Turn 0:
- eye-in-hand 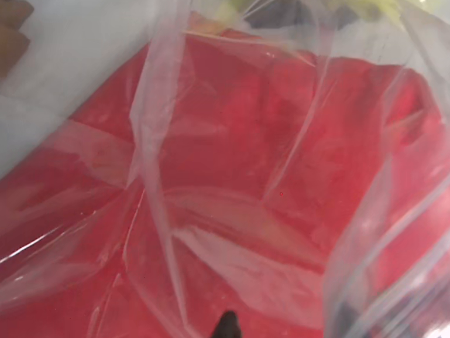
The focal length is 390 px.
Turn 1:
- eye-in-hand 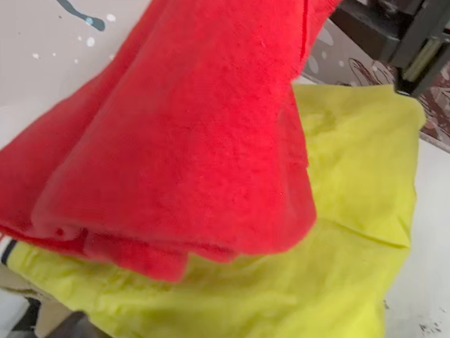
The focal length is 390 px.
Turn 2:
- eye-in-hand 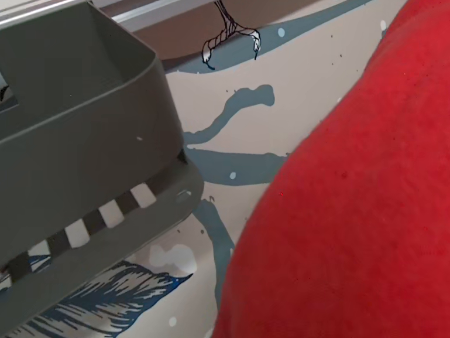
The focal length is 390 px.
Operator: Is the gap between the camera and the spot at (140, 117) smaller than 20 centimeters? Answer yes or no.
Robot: yes
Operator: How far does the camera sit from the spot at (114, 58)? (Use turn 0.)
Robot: 31.0 centimeters
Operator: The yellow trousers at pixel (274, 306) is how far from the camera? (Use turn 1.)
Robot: 25.0 centimeters
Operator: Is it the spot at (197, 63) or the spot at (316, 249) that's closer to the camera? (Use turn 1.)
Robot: the spot at (197, 63)
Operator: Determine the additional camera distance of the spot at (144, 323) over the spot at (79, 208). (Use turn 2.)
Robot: 21.2 centimeters
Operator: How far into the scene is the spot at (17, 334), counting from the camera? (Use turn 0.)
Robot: 24.2 centimeters
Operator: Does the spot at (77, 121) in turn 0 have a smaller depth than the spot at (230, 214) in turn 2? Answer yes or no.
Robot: yes
